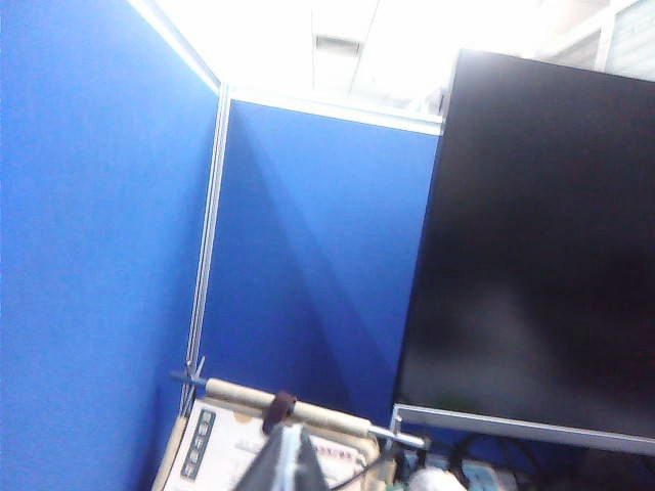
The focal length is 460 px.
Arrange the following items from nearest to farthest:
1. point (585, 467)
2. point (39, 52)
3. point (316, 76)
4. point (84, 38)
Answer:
point (39, 52) < point (84, 38) < point (585, 467) < point (316, 76)

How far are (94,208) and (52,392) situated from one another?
0.348ft

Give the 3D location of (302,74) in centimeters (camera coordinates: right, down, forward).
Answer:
(-20.7, -105.8, 285.3)

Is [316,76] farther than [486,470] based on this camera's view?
Yes

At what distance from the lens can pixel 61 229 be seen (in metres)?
0.244

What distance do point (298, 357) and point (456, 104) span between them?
1.221 ft

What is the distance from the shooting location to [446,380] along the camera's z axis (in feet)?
1.523

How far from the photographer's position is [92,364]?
1.005 ft

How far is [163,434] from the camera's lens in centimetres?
50.9

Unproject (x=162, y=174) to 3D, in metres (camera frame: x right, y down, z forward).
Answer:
(-0.144, -0.060, 0.387)

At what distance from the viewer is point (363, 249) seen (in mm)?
600

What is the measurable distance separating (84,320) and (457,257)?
1.042 feet

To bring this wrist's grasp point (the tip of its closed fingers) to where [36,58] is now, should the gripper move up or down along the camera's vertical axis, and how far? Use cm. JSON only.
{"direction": "up", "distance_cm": 12.0}

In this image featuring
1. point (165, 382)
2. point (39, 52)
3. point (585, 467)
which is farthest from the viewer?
point (585, 467)

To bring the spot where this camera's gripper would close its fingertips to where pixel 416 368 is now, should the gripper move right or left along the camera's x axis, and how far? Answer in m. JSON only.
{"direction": "right", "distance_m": 0.088}

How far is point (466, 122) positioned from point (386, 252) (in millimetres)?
218

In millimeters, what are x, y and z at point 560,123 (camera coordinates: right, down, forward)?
(209, -115, 436)

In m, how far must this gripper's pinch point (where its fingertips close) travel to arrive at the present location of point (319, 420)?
0.341

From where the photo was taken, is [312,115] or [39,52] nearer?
[39,52]

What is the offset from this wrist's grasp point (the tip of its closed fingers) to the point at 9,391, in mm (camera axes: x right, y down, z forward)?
(-144, 30, 123)

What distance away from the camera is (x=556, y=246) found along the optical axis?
45.0cm

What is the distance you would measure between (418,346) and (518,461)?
0.295m

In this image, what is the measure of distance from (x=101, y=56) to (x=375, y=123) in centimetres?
36.7

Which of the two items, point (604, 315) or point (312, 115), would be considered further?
point (312, 115)

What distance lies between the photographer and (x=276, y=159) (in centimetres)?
58.0

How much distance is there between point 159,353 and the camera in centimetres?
45.2

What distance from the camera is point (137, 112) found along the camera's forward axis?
0.321 metres
